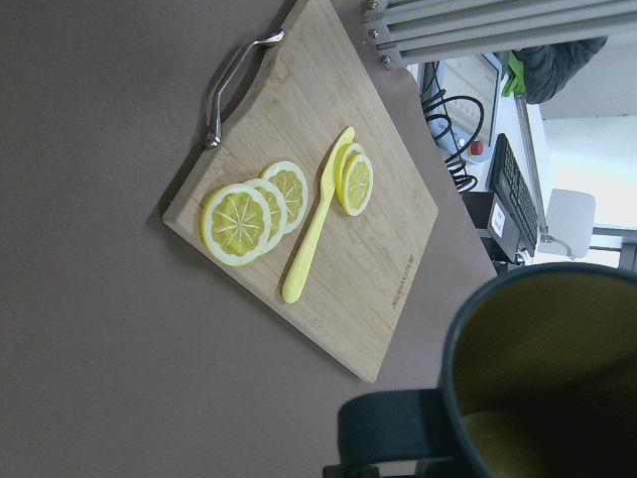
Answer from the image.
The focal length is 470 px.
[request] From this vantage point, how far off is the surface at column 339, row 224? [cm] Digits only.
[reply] 43.9
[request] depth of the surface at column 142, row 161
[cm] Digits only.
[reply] 29.4
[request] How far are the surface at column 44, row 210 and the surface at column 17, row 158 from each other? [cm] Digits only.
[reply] 2.9
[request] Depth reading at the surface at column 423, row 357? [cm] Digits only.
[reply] 66.1
